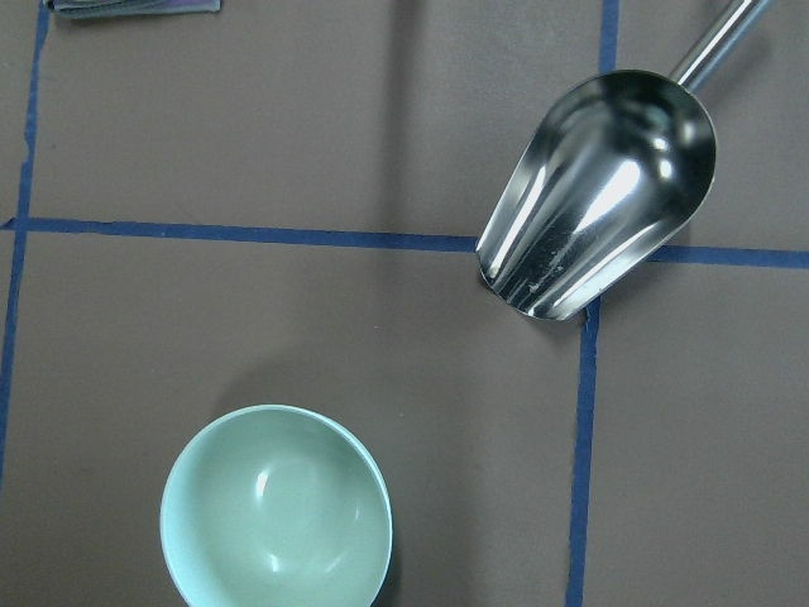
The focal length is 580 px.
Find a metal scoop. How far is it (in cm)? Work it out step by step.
Position in the image: (613, 173)
Opposite edges: (580, 84), (689, 217)
Apparent size = √((689 - 580)² + (217 - 84)²) = 172 px
True size ≈ 9.4 cm
Distance = focal length · true size / apparent size = 580 · 9.4 / 172 = 31.7 cm
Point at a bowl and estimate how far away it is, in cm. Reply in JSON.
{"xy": [276, 519], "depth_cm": 38.5}
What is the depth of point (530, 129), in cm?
36.8
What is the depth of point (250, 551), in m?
0.38
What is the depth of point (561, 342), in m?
0.36
